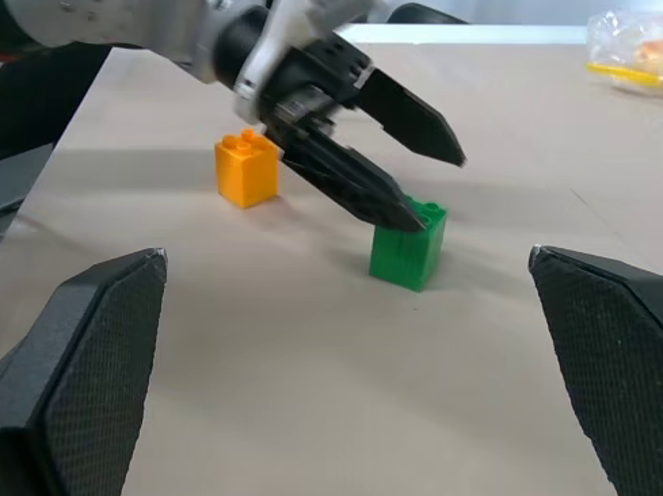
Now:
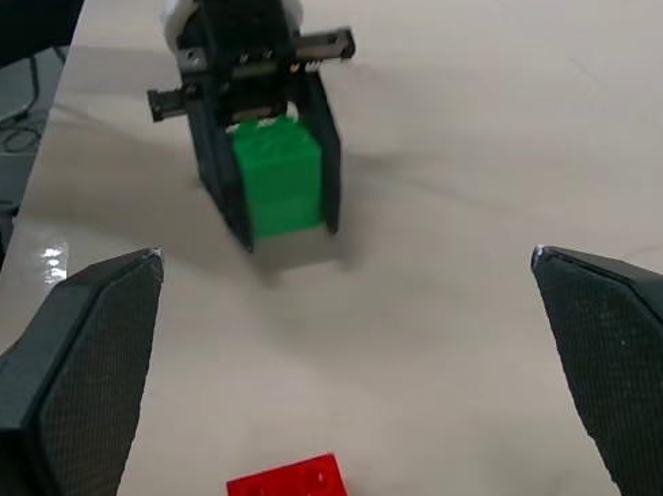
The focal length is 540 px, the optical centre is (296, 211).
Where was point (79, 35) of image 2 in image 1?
[66, 137]
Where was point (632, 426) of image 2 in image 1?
on the gripper
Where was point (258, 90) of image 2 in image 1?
moved
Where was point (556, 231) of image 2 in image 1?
[555, 409]
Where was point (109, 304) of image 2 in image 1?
on the gripper
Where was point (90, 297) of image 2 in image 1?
on the gripper
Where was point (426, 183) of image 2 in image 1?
[406, 336]
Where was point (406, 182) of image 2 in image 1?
[383, 333]
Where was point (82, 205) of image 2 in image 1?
hidden
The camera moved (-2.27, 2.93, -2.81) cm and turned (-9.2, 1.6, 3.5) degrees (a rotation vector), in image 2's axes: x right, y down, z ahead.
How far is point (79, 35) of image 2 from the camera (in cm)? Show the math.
Same point in image 1: (66, 137)
Lens distortion: small
Corrected for the turn = (66, 137) rotated by (9.2, -1.6, -3.5) degrees = (33, 60)
Shift in x = 33 - 79 = -46 px
Pixels from centre = 33 - 296 = -263 px
Depth = (focal length * move right - pixels from centre * move ahead) / shift = (540 * (-2.27) - (-263) * (-2.81)) / (-46) = (-1225.8 - 739.03) / (-46) = -1964.83 / (-46) = 42.7 cm
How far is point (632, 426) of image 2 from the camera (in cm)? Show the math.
Same point in image 1: it moves with the camera, so can't triangulate
Estimated depth ≈ 7.3 cm
